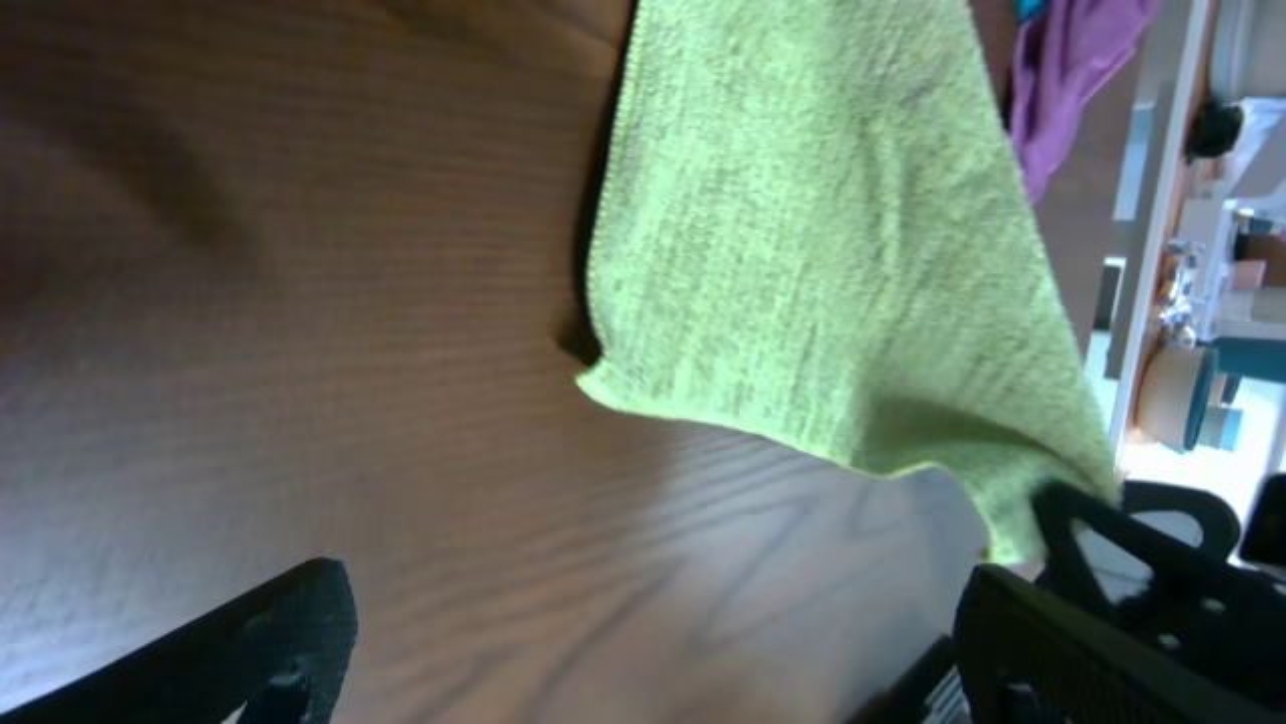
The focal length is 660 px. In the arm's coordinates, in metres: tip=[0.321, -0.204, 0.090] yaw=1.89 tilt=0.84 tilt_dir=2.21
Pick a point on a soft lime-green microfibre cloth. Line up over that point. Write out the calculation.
Soft lime-green microfibre cloth: pixel (828, 318)
Where the gripper would land: (346, 433)
Error right in the picture ~ 0.212 m
Error up in the picture ~ 0.010 m
Picture right, in the arm's axes = (cos(yaw), sin(yaw)) = (cos(1.89), sin(1.89)) = (-0.314, 0.949)
Picture up, in the arm's axes = (-sin(yaw), cos(yaw)) = (-0.949, -0.314)
Move = error right * picture right + error up * picture up = 0.212 * (-0.314, 0.949) + 0.010 * (-0.949, -0.314) = (-0.076, 0.198) m
Target = tip + move = (0.321, -0.204) + (-0.076, 0.198) = (0.245, -0.006) m
Length of the move = sqrt((-0.076)**2 + 0.198**2) = 0.212 m
Lined up to begin with (within 0.02 m)? 0.212 >= 0.02, so no
